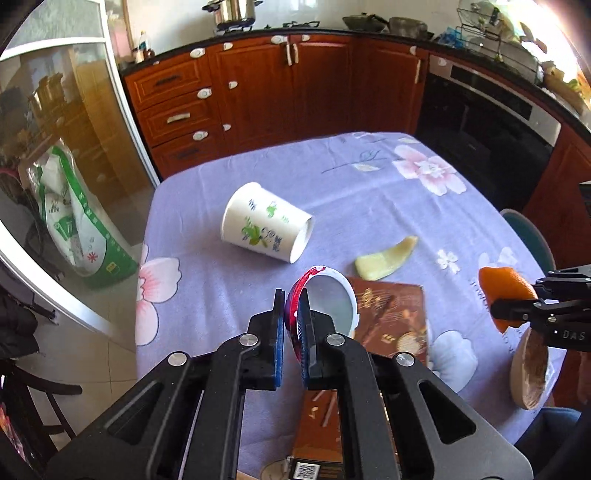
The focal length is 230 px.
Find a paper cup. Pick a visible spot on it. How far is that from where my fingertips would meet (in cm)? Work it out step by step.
Where the fingertips would meet: pixel (288, 298), depth ≈ 13.1 cm
Paper cup: pixel (259, 222), depth ≈ 22.4 cm
Forward = object depth - fingertip depth = 22.4 - 13.1 = 9.3 cm
Right of the fingertips ≈ -2.9 cm
Down from the fingertips ≈ -5.2 cm
Distance = √(forward² + right² + down²) = √(9.3² + (-2.9)² + (-5.2)²) = 11.0 cm
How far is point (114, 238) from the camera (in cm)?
72.9
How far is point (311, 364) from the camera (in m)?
0.07
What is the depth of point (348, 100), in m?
1.17
